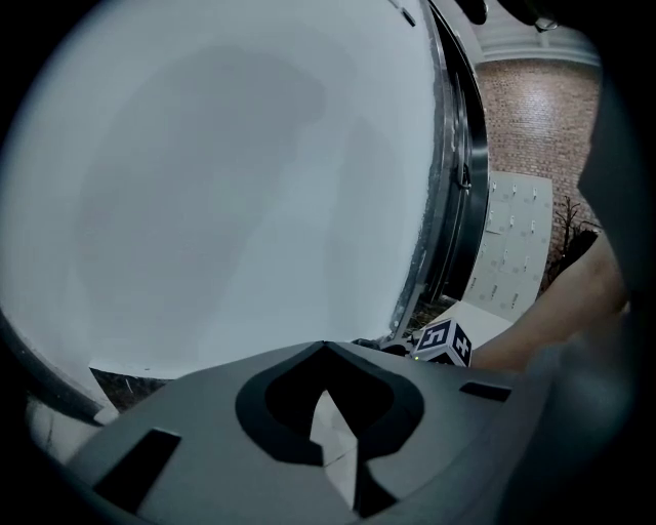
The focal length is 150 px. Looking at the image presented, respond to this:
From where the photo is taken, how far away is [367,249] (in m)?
0.27

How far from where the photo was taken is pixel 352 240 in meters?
0.24

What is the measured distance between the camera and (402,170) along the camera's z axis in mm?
265

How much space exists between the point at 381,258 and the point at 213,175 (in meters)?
0.29

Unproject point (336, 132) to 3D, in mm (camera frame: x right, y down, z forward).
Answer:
(12, -169, 178)

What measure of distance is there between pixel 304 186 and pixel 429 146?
0.38 m

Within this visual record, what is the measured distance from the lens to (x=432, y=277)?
1.00 meters

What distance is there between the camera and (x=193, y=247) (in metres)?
0.13

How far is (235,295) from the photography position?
0.16 metres

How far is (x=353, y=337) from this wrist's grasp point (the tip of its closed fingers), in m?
0.24

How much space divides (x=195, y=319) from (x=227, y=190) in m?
0.15

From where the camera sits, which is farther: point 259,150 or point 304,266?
point 304,266

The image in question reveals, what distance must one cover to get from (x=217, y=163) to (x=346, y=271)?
0.23 m

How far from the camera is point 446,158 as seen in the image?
311 millimetres

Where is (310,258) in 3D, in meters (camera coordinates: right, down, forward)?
(-0.024, 0.003, 0.208)

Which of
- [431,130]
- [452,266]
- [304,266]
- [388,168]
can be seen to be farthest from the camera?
[452,266]

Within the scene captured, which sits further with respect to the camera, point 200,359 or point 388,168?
point 388,168

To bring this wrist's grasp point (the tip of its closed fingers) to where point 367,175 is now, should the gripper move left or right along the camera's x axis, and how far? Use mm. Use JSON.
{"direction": "right", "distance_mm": 55}

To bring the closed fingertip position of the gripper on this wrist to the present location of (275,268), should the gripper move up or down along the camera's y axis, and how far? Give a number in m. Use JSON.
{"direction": "up", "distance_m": 0.039}

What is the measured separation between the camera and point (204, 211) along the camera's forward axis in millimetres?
128

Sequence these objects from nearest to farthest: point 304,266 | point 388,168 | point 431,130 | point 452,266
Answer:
1. point 304,266
2. point 388,168
3. point 431,130
4. point 452,266

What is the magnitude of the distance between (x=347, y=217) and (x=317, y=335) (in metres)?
0.20

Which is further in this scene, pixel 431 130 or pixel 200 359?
pixel 431 130

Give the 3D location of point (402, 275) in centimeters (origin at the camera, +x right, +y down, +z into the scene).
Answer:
(18.4, 4.7, 35.8)

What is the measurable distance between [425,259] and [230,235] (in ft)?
1.37

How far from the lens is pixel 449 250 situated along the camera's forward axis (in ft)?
3.11

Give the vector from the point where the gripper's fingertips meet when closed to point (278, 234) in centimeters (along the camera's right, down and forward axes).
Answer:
(-6.6, -7.9, 6.7)
